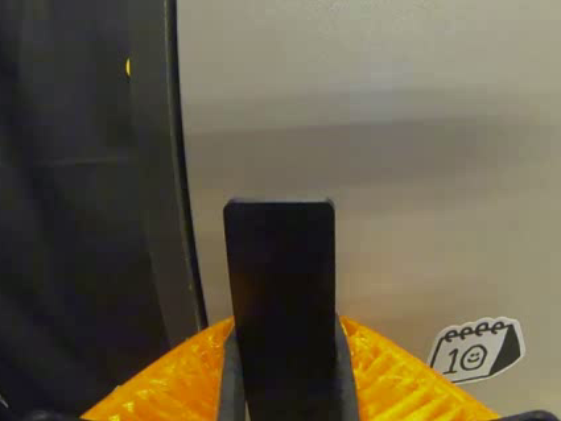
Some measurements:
Next: depth of pixel (58, 393) minus depth of pixel (375, 114). A rough figure will do. Tell me briefly.

25 inches farther.

I'd like to know which is nearer the camera: the black bar handle located at (279, 321) or pixel (122, 102). Answer in a sentence.

The black bar handle located at (279, 321) is nearer.

Give me the range from the camera to the grey cabinet door located at (498, 123). A rough figure will do. Tell me briefly.

5 inches from the camera.

quick check: pixel (163, 214) or pixel (9, 174) closer to cam? Answer in a sentence.

Pixel (163, 214) is in front.

Depth to pixel (273, 366), please. A rough figure will do. Tell me briefly.

Roughly 5 inches from the viewpoint.

